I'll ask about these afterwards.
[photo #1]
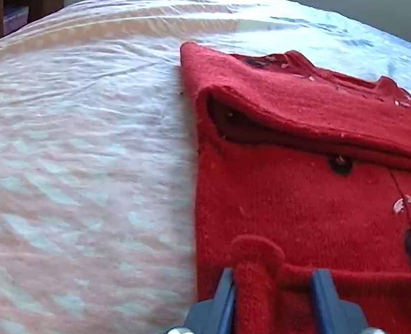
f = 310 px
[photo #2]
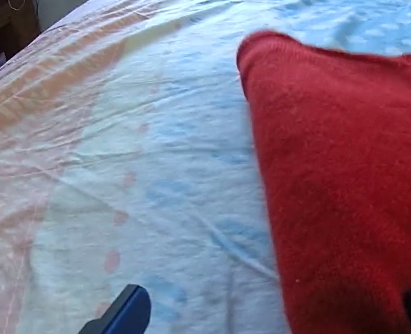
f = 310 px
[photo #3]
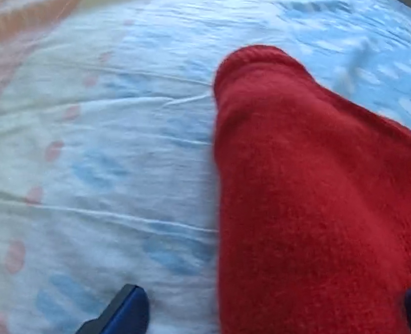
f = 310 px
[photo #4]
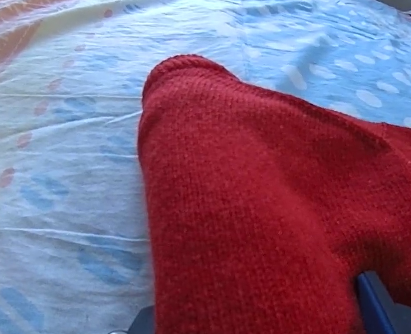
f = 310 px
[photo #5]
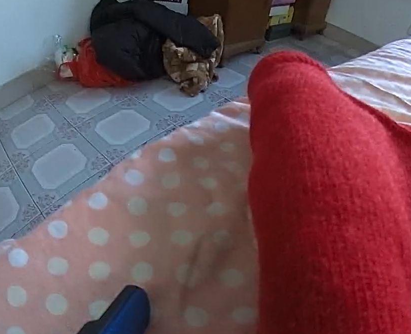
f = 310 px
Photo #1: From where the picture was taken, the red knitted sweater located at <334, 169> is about 182 millimetres away.
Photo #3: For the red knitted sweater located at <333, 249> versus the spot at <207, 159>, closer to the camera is the red knitted sweater located at <333, 249>.
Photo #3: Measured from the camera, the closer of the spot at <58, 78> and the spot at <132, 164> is the spot at <132, 164>.
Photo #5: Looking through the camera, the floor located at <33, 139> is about 1075 millimetres away.
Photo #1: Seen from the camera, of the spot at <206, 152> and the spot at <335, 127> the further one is the spot at <335, 127>.
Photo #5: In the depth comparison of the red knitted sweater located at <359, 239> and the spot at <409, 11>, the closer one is the red knitted sweater located at <359, 239>.
